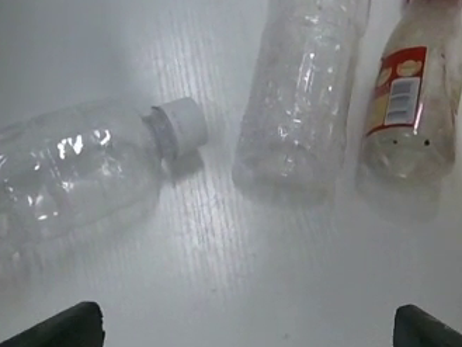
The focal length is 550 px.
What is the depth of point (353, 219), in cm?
35.6
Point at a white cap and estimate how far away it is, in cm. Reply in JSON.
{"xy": [180, 127], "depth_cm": 31.1}
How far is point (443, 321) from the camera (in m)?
0.352
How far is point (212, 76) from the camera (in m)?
0.361
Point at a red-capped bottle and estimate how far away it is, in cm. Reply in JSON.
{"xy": [412, 120], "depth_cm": 31.6}
